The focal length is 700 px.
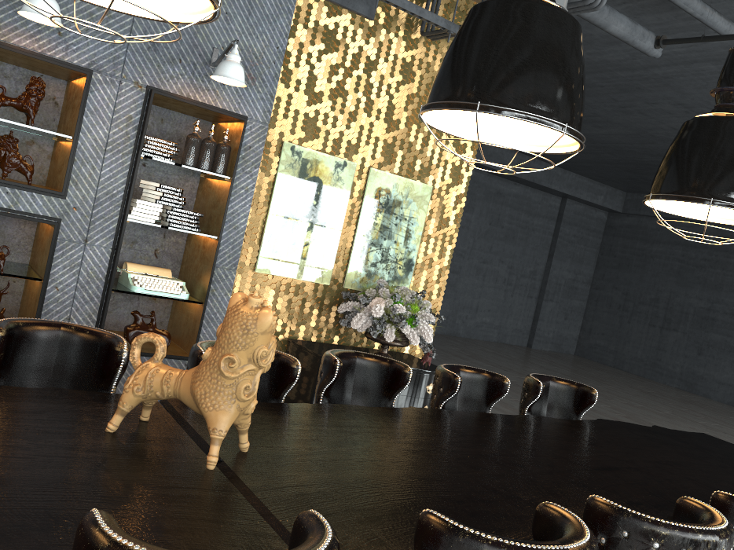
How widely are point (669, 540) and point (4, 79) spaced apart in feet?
15.7

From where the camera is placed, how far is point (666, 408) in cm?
1220

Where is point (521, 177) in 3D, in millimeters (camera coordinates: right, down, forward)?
(3429, -2157, 15495)

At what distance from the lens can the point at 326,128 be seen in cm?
576

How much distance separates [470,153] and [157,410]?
15.8 feet

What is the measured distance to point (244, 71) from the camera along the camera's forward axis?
502cm

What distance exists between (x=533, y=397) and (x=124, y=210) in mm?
2927

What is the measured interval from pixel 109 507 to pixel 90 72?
357 centimetres

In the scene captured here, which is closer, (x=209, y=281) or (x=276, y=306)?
(x=209, y=281)

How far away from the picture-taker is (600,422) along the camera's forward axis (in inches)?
166

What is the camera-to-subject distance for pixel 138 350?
2.22 meters

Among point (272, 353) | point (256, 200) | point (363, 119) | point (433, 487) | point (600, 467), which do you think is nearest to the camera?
point (272, 353)

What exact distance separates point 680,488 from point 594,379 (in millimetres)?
11539

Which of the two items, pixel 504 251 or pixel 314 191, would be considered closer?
pixel 314 191

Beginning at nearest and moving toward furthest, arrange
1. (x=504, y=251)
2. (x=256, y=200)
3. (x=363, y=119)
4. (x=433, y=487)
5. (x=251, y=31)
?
1. (x=433, y=487)
2. (x=251, y=31)
3. (x=256, y=200)
4. (x=363, y=119)
5. (x=504, y=251)

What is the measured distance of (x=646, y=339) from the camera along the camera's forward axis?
1669 cm

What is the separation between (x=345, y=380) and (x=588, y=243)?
15.5m

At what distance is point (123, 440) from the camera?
6.86ft

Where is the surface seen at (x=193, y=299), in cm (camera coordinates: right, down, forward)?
(-127, 18, 511)

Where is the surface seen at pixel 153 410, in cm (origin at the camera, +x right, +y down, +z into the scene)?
(-75, 48, 245)

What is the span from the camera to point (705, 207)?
3.69m

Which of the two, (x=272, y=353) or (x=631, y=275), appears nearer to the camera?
(x=272, y=353)

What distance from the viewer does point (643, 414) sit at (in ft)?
36.0
